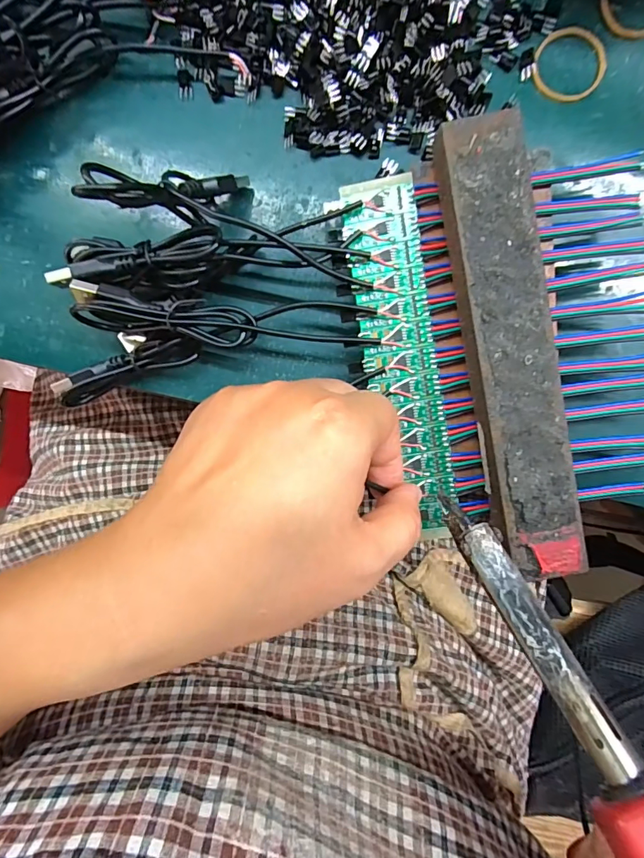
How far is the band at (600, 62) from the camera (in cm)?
20.7
